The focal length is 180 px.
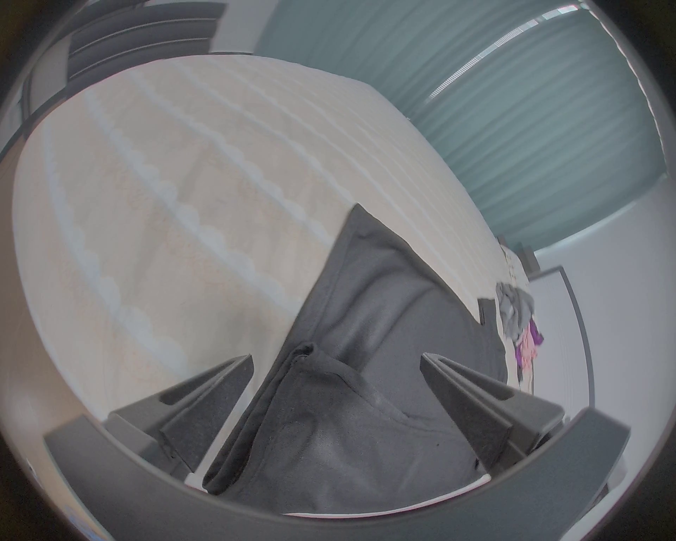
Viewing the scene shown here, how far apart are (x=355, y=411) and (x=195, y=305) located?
0.15m

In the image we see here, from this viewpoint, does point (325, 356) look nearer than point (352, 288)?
Yes

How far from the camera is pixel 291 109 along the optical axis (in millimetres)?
237

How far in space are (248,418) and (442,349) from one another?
244 mm

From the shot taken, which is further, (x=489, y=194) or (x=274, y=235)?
(x=489, y=194)

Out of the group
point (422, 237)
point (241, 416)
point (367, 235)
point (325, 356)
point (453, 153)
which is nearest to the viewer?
point (241, 416)

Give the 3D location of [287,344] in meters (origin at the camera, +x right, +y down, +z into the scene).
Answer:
(-0.036, 0.055, 0.125)

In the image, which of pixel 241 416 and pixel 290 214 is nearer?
pixel 241 416

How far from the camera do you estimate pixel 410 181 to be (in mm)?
377

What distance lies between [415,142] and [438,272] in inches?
26.25

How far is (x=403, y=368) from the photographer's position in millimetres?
175

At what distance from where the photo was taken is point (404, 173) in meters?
0.38

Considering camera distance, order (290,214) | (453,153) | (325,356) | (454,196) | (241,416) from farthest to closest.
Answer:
(453,153), (454,196), (290,214), (325,356), (241,416)

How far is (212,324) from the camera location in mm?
103

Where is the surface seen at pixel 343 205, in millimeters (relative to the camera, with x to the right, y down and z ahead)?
(8, -78, 215)

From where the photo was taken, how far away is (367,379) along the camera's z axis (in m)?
0.15

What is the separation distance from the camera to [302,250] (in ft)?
0.53

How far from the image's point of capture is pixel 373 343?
0.535ft

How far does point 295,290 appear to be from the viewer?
5.72 inches

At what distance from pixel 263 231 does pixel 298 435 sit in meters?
0.16

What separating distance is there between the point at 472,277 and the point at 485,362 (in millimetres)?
215

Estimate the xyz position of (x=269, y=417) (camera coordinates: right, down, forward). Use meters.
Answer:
(-0.045, 0.098, 0.097)

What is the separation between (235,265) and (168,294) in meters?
0.05
